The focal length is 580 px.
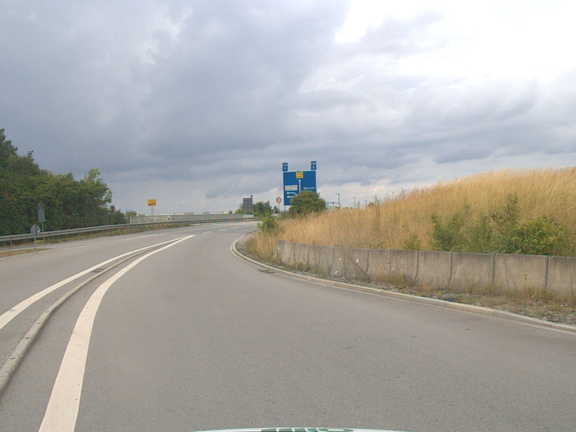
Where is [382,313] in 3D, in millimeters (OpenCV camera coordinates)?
(1496, 1475, 9255)

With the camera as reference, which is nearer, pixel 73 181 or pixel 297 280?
pixel 297 280

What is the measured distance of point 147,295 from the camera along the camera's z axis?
1232 cm

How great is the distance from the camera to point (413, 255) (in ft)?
42.7

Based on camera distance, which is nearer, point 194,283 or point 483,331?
point 483,331

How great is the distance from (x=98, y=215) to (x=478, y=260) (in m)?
51.0

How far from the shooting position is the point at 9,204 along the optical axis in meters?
45.8

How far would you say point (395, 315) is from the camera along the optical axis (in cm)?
907

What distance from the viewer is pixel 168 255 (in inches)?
1069

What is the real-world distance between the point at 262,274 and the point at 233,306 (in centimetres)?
742

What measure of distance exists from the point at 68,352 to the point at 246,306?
4128mm

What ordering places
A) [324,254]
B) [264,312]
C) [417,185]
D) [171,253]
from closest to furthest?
[264,312] → [324,254] → [417,185] → [171,253]

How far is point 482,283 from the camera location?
1109cm

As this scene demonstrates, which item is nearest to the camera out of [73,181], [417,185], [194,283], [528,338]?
[528,338]

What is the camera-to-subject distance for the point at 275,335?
770 centimetres

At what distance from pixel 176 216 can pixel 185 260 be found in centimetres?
5469

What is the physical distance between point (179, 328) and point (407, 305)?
13.3 ft

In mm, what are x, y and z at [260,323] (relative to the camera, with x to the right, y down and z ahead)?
(-399, 1494, 8483)

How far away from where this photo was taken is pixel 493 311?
9.16 m

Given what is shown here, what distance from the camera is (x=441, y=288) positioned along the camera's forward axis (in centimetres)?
1166

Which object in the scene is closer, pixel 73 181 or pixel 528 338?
pixel 528 338

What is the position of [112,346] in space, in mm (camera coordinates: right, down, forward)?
(-2134, 1509, 7022)

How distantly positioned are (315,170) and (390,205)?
1477 inches
